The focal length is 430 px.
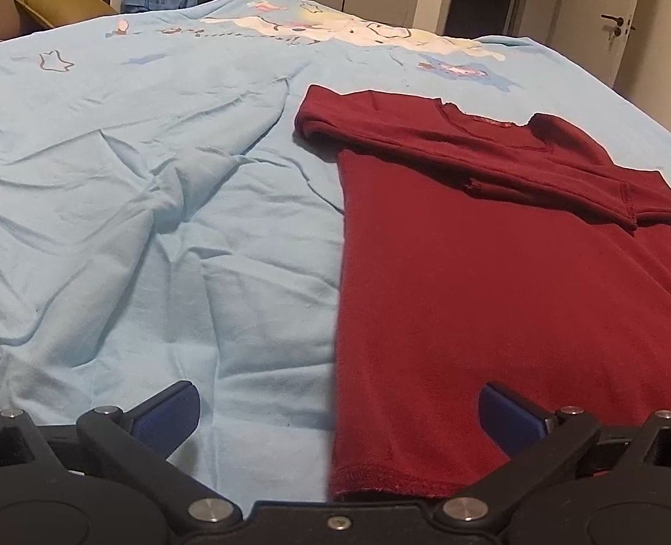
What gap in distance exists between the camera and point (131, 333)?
210 millimetres

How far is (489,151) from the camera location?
44.8cm

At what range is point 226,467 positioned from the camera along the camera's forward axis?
0.173 metres

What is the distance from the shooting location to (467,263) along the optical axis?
278mm

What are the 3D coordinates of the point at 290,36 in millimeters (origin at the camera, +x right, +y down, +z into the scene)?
(-120, -612, 1006)

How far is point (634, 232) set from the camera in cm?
37.5

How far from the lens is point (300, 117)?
404mm

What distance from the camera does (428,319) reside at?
0.232 meters

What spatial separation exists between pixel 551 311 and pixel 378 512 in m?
0.231

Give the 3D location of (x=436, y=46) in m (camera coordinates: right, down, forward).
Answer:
(0.318, -0.724, 1.230)

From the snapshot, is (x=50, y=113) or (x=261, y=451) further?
(x=50, y=113)

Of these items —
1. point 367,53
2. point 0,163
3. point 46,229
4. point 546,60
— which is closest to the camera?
point 46,229

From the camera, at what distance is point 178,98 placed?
46.7 cm

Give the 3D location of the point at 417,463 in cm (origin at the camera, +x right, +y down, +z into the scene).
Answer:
(3.4, 7.9, 16.6)

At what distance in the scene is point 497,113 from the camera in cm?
64.9

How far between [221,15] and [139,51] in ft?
2.124

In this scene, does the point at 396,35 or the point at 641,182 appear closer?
the point at 641,182

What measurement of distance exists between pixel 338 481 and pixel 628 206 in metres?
0.423

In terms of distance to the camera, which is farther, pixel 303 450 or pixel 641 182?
pixel 641 182

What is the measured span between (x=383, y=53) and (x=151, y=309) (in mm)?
930

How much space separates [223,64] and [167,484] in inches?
28.46

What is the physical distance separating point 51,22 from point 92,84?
1.218m

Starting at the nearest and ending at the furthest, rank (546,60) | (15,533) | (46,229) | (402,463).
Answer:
(15,533) → (402,463) → (46,229) → (546,60)
